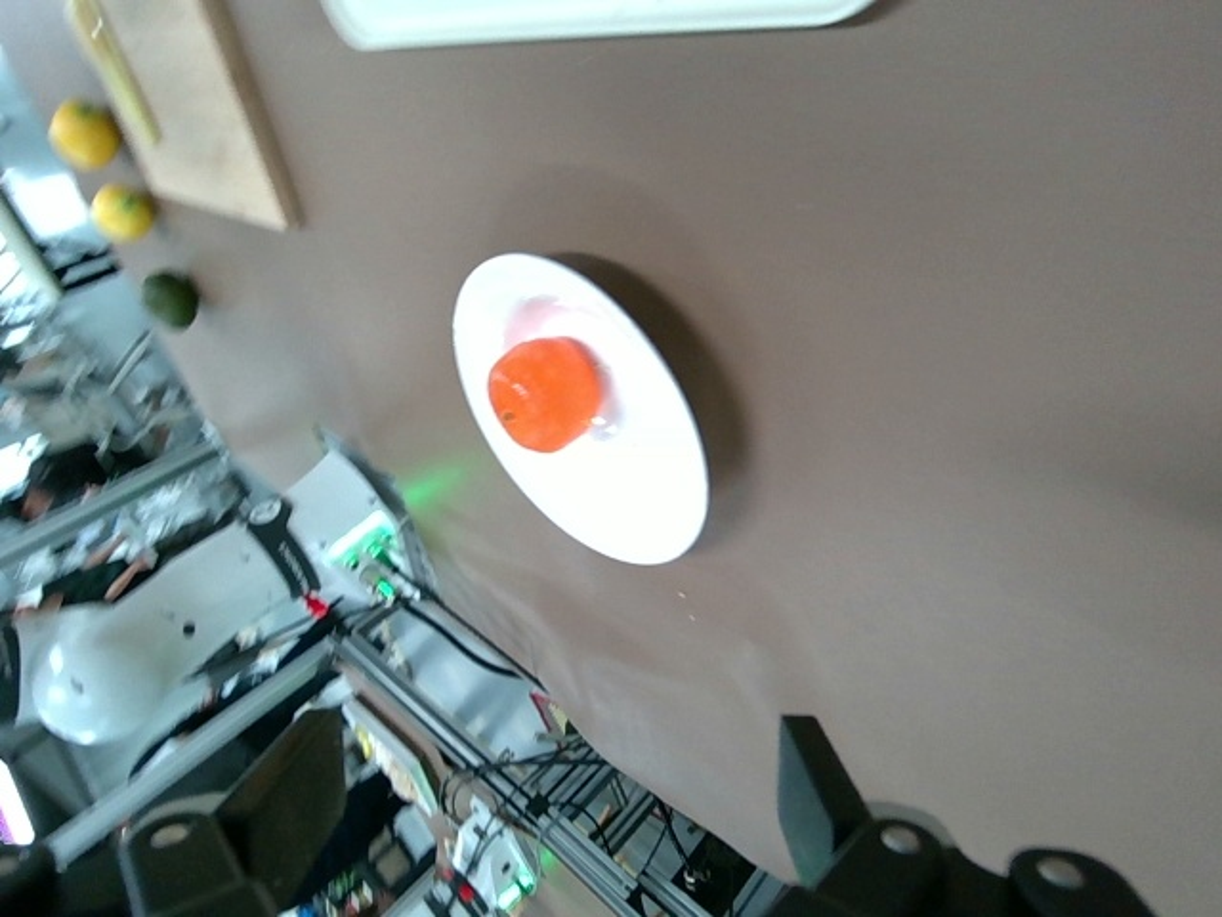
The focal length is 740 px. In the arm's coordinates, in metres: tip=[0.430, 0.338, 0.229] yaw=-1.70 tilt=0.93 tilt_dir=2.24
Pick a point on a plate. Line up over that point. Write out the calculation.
Plate: at (640, 488)
Where the gripper would land: (972, 328)
Offset right in the image ≈ -0.156 m
Offset up in the image ≈ -0.176 m
Image right, in the arm's axes = (cos(yaw), sin(yaw)) = (cos(-1.70), sin(-1.70)) = (-0.129, -0.992)
Image up, in the arm's axes = (-sin(yaw), cos(yaw)) = (0.992, -0.129)
Move = offset right × image right + offset up × image up = -0.156 × (-0.129, -0.992) + (-0.176) × (0.992, -0.129) = (-0.154, 0.177) m
Goal = tip + move = (0.430, 0.338) + (-0.154, 0.177) = (0.276, 0.515) m
Length of the move = √((-0.154)² + 0.177²) = 0.235 m
Already lined up (within 0.02 m)? 0.235 ≥ 0.02, so no
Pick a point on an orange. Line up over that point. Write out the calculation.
Orange: at (548, 392)
Where the gripper would land: (972, 328)
Offset right in the image ≈ -0.199 m
Offset up in the image ≈ -0.104 m
Image right, in the arm's axes = (cos(yaw), sin(yaw)) = (cos(-1.70), sin(-1.70)) = (-0.129, -0.992)
Image up, in the arm's axes = (-sin(yaw), cos(yaw)) = (0.992, -0.129)
Move = offset right × image right + offset up × image up = -0.199 × (-0.129, -0.992) + (-0.104) × (0.992, -0.129) = (-0.077, 0.211) m
Goal = tip + move = (0.430, 0.338) + (-0.077, 0.211) = (0.353, 0.549) m
Length of the move = √((-0.077)² + 0.211²) = 0.225 m
Already lined up (within 0.02 m)? 0.225 ≥ 0.02, so no
